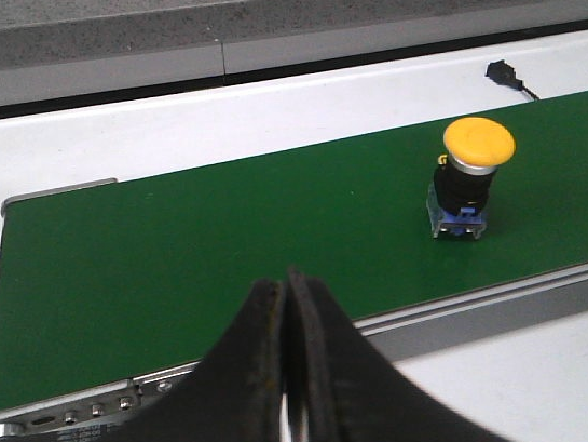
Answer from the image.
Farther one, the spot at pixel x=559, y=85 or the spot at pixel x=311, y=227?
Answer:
The spot at pixel x=559, y=85
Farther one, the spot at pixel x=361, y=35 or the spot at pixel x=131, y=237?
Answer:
The spot at pixel x=361, y=35
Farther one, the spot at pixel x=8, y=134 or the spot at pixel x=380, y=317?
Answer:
The spot at pixel x=8, y=134
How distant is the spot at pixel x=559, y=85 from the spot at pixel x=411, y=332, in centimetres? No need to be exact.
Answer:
36 centimetres
